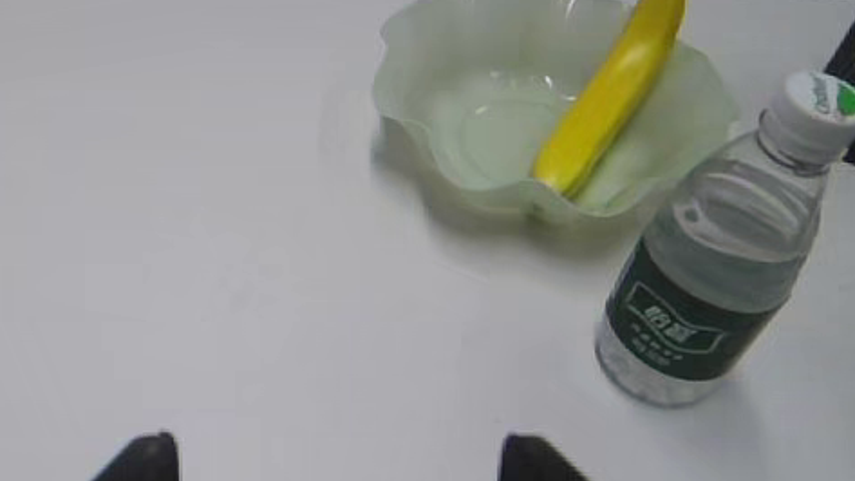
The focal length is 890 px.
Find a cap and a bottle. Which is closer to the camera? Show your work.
Cap: pixel (812, 120), depth ≈ 32.2 cm
Bottle: pixel (720, 255), depth ≈ 36.3 cm
Comparison: 32.2 < 36.3
Answer: cap
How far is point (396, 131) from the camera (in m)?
0.559
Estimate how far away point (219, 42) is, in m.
0.607
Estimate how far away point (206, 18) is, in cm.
62.4
